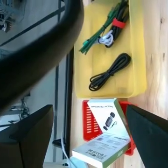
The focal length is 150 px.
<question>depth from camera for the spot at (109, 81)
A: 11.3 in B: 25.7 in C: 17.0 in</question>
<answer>C</answer>
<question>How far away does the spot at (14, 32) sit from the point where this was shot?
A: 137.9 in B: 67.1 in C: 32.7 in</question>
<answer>A</answer>
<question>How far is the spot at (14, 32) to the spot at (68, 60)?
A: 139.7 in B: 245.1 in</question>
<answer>A</answer>
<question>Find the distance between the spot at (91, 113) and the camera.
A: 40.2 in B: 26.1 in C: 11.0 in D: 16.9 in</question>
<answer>D</answer>
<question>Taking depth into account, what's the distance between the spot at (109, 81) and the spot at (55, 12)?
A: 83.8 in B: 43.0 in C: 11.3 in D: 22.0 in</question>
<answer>A</answer>
